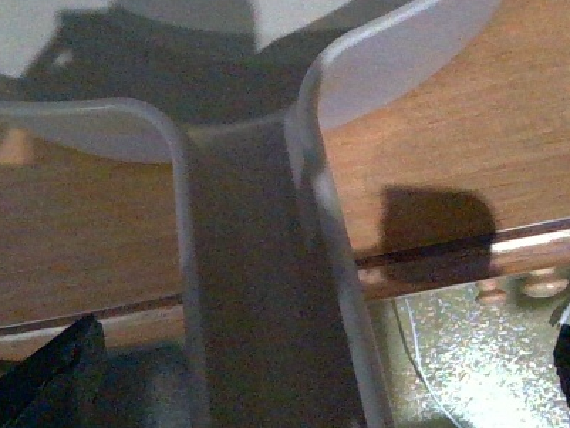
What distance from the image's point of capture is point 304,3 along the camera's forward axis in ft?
0.619

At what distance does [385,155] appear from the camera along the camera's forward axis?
18.0 centimetres

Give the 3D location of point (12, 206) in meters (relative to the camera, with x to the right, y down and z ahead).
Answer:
(-0.096, -0.002, 0.197)

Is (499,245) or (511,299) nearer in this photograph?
(499,245)

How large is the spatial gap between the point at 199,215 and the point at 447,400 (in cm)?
61.3

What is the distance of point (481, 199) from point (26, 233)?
0.151 meters

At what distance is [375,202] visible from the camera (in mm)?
177

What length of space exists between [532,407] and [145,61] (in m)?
0.606

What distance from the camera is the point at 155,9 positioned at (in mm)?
202

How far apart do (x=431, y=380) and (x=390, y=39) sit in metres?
0.597

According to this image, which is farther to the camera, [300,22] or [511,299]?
[511,299]

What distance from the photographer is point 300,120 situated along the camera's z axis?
0.110 m

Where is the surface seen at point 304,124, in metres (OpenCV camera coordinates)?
(0.004, -0.017, 0.109)

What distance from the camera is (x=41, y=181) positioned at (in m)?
0.198

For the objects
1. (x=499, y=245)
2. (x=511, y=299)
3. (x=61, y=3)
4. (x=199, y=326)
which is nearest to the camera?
(x=199, y=326)

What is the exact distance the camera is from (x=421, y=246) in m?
0.173

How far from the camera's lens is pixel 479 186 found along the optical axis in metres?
0.174

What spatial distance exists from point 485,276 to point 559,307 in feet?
1.765

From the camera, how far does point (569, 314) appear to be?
2.114 ft

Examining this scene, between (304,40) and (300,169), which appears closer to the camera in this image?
(300,169)

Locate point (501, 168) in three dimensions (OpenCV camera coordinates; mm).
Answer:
(66, -14, 174)

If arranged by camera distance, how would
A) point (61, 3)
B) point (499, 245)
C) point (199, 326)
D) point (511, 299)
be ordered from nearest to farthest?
point (199, 326)
point (499, 245)
point (61, 3)
point (511, 299)

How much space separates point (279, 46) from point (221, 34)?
0.87 inches
